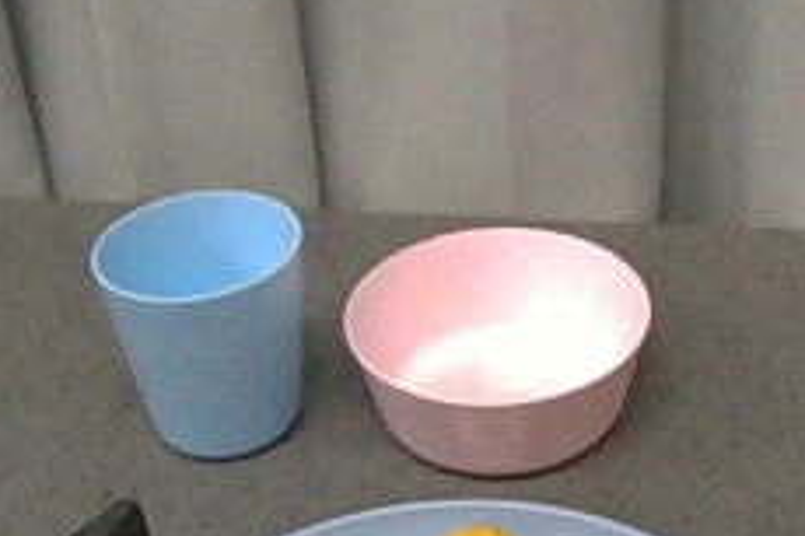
Swinging the camera left or right would put the cup farther from the centre of view. Which is it?
A) right
B) left
-> A
Where should a robot be, left or right of the cup, to pull it away from the side edge of the picture it's nearest?
A) right
B) left
-> A
